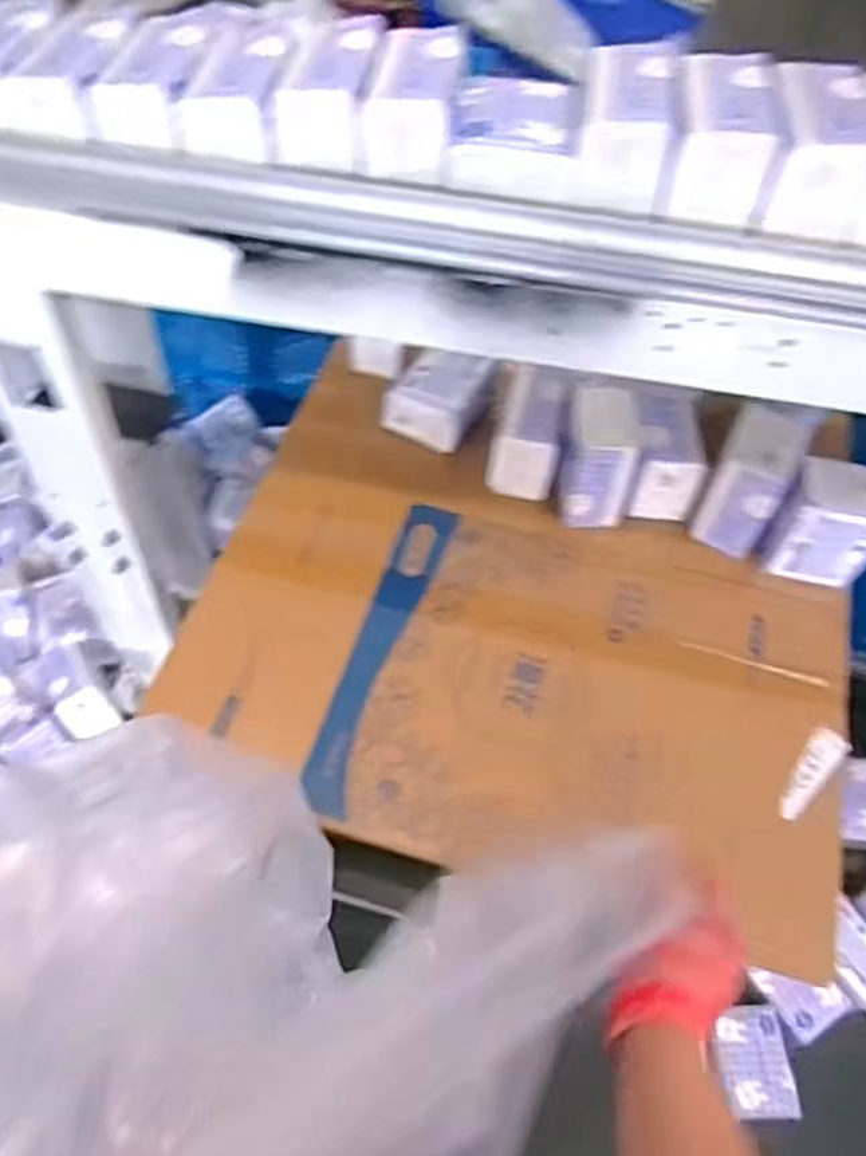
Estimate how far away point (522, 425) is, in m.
0.901
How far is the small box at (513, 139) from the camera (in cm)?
62.3
